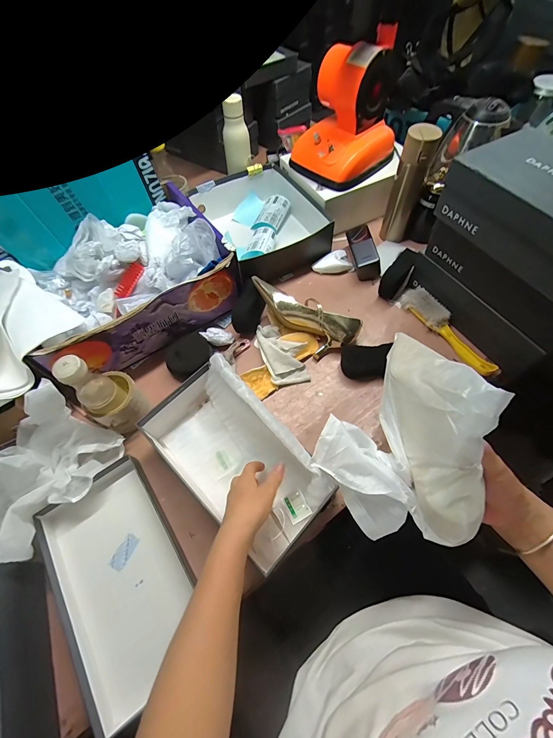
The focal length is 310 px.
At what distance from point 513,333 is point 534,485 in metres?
0.797

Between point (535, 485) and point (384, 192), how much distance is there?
3.413ft

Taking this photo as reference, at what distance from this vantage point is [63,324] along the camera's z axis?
0.571m

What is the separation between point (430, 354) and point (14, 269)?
2.409ft

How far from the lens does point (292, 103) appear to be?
0.942 m

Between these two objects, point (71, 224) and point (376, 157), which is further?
point (376, 157)

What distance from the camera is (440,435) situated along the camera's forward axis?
0.284 meters

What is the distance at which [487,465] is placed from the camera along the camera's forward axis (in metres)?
0.300

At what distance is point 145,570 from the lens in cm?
47.4

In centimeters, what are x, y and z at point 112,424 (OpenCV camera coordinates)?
(-28.4, 9.6, 54.4)

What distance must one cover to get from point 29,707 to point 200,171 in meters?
1.236

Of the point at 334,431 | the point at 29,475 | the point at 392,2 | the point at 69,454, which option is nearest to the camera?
the point at 334,431

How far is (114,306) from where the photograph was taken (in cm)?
62.5

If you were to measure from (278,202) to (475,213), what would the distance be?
19.41 inches

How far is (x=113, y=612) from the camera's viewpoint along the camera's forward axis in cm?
45.1

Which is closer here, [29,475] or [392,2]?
[29,475]

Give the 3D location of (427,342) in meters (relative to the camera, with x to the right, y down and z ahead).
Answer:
(0.317, -0.055, 0.657)

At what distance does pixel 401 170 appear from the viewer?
0.666 m

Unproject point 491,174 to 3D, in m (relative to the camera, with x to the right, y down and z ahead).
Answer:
(0.300, -0.271, 0.437)

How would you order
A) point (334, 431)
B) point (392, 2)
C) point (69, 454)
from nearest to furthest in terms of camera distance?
1. point (334, 431)
2. point (69, 454)
3. point (392, 2)

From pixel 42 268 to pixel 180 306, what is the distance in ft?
1.147

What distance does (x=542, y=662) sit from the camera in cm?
21.3

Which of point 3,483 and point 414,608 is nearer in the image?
point 414,608
